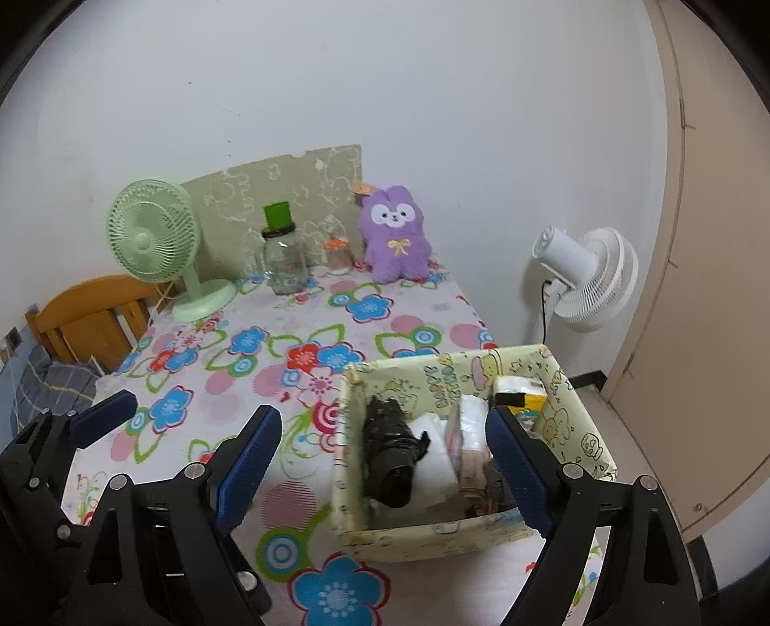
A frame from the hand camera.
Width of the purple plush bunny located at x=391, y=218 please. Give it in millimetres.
120 millimetres.

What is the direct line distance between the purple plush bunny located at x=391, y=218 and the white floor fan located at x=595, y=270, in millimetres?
498 millimetres.

